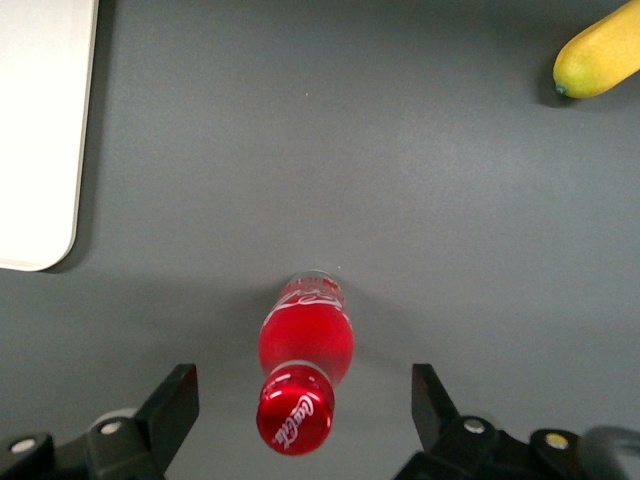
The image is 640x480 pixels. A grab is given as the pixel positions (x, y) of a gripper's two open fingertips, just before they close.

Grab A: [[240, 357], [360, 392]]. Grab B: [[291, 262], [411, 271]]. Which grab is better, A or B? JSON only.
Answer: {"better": "A", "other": "misses"}

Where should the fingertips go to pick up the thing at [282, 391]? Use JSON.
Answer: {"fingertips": [[240, 377], [358, 387]]}

